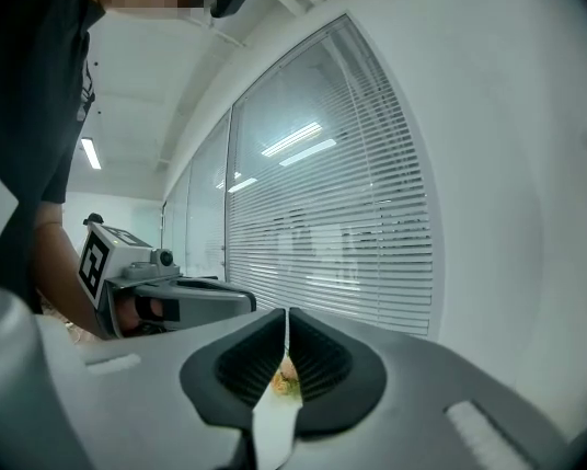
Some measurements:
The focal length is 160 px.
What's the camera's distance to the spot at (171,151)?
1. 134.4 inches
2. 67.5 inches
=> 1
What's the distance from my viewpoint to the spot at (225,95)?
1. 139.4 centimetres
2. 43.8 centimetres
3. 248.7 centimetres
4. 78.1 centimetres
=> 1
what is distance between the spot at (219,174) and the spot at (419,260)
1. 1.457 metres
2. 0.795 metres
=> 1
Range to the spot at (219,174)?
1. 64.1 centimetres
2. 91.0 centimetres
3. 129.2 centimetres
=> 3
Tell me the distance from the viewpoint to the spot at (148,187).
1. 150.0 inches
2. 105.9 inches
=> 1
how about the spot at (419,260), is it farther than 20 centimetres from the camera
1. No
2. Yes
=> 2
